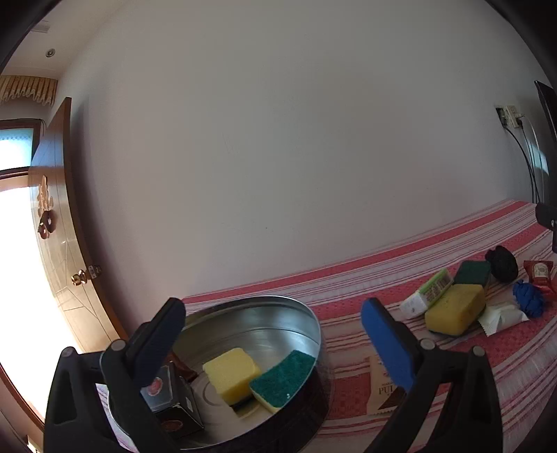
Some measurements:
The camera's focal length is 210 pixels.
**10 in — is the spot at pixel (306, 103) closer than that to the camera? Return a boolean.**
False

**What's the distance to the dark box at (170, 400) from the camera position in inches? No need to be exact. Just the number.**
6

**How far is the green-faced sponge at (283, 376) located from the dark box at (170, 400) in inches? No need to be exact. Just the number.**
4

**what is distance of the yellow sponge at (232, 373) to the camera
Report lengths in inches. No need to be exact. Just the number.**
8

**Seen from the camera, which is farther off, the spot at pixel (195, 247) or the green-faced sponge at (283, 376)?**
spot at pixel (195, 247)

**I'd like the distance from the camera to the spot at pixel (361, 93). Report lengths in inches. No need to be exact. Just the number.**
16

